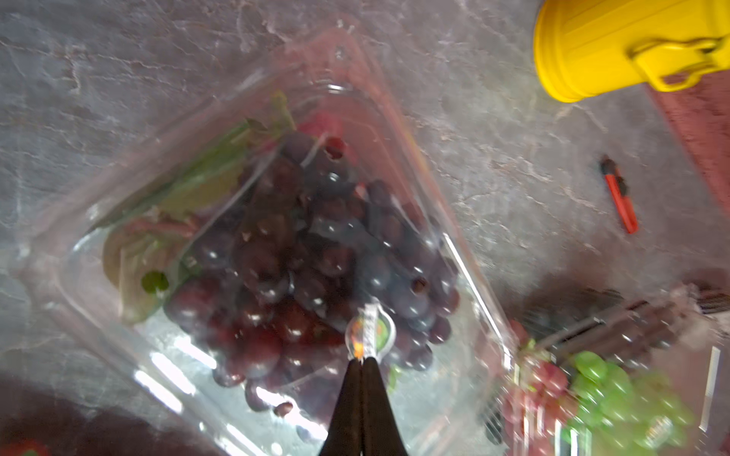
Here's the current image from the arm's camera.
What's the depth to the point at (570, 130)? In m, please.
0.248 meters

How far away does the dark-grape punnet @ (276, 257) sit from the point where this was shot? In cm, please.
10.2 centimeters

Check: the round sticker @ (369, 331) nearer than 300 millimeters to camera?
yes

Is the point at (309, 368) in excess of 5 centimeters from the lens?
yes

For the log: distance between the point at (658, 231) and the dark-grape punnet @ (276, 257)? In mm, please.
458 millimeters

